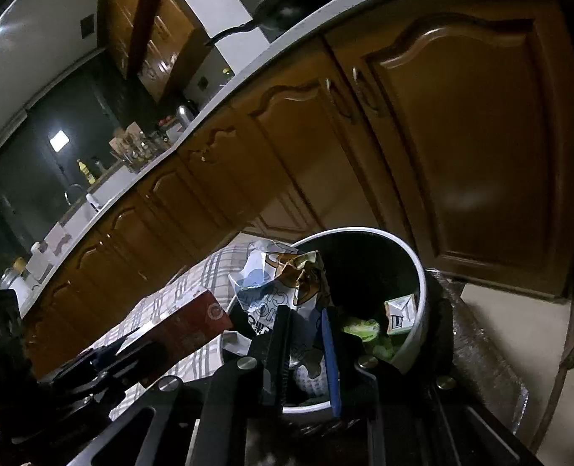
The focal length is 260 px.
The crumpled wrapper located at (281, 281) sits 13.2 cm from the camera.
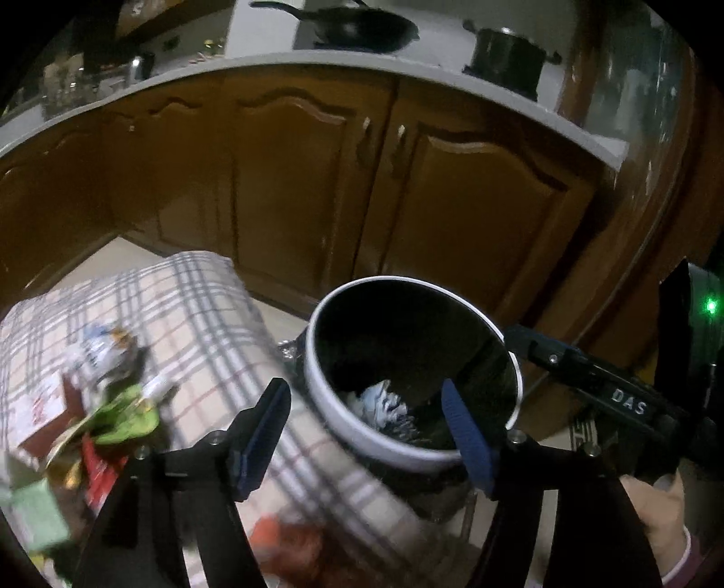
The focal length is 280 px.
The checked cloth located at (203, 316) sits 21.7 cm from the camera.
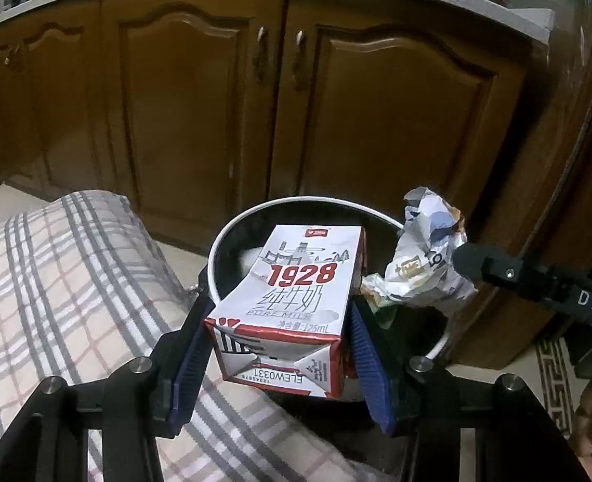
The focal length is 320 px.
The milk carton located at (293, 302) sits 11.2 cm from the camera.
